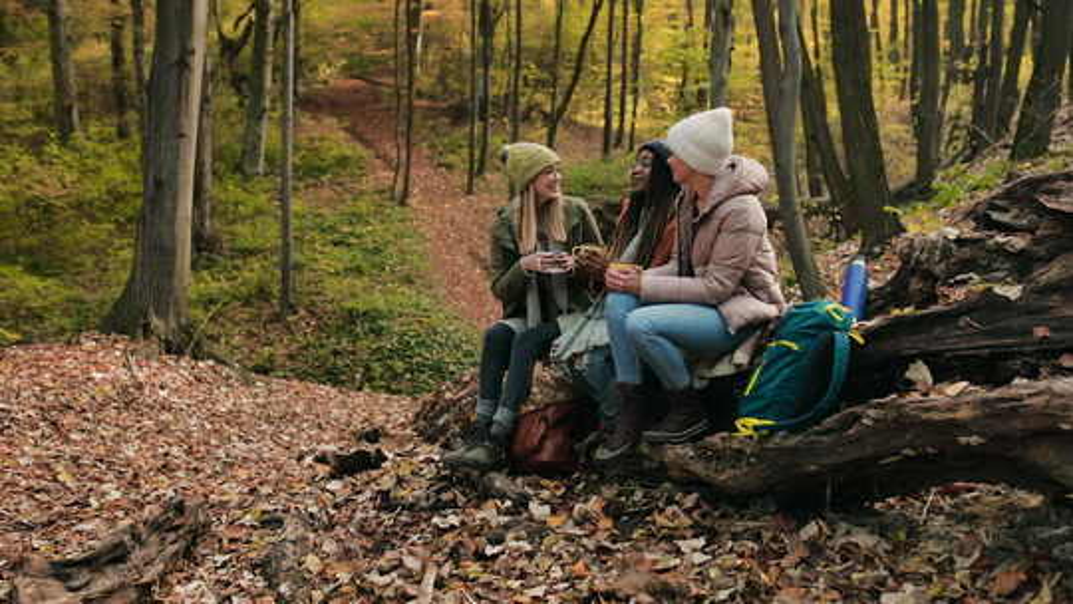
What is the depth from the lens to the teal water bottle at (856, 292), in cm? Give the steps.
Edge pixels: (861, 255), (854, 318)
Actual span across the view ≈ 31.0 cm
Span in the image = sqrt((861 - 854)^2 + (318 - 255)^2) = 63 px
Focal length ≈ 900 px
Distance = focal length * actual span / span in the image = 900 * 31.0 / 63 = 442.9 cm
